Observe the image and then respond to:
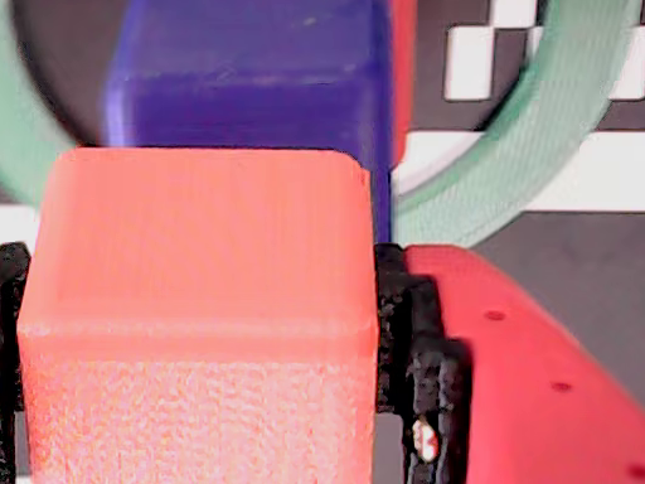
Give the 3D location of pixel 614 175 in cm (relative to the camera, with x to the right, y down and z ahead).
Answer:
(3.7, -0.8, 10.2)

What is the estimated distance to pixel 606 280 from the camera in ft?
0.35

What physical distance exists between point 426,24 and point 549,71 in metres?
0.02

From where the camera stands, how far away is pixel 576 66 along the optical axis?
97mm

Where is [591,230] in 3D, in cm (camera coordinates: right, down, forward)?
(3.5, -0.2, 10.5)

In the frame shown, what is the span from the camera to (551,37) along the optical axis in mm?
96

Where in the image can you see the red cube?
(399, 49)

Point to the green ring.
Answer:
(539, 124)

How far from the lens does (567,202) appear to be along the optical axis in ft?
0.34

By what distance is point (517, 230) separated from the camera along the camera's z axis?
0.350ft

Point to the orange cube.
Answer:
(199, 351)

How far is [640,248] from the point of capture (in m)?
0.11

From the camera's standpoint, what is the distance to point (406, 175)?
0.339ft

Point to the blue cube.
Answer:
[250, 67]

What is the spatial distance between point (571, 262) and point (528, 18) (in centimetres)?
3.3

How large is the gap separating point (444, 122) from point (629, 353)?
43mm

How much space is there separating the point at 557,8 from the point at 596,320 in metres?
0.04

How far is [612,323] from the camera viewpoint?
4.36 inches
